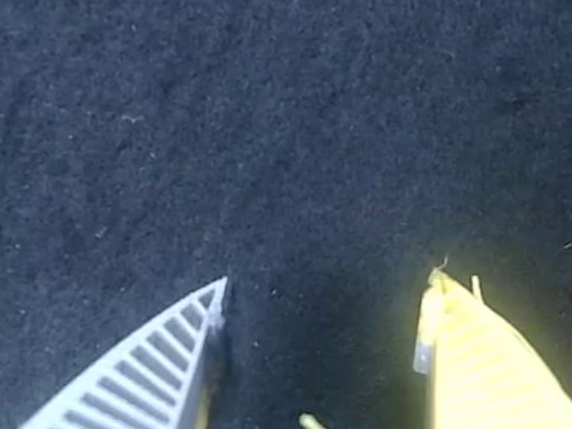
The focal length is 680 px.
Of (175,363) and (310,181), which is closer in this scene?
(175,363)

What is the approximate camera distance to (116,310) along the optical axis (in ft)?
0.535

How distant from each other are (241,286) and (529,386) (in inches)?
3.10

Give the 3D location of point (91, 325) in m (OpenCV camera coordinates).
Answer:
(-0.045, 0.026, 0.162)

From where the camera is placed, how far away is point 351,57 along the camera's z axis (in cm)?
17.8

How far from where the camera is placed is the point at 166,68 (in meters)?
0.173

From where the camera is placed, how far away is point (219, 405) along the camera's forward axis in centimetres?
16.1

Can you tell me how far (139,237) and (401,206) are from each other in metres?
0.065

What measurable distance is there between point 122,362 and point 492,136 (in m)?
0.114

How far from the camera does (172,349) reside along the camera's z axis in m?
0.114

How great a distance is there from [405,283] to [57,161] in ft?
0.294

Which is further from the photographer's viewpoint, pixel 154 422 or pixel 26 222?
pixel 26 222

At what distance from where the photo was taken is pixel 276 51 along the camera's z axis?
176mm

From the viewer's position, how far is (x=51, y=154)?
16.7 cm

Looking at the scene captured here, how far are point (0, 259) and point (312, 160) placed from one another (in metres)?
0.077

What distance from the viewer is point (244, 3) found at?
178 millimetres

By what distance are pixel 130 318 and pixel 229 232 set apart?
31 millimetres

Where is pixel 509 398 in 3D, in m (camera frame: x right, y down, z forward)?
(0.033, 0.027, 0.102)

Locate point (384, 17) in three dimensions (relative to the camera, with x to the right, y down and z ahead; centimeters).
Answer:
(2.6, -5.2, 18.0)

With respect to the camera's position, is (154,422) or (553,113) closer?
(154,422)

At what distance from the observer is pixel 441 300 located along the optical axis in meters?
0.131
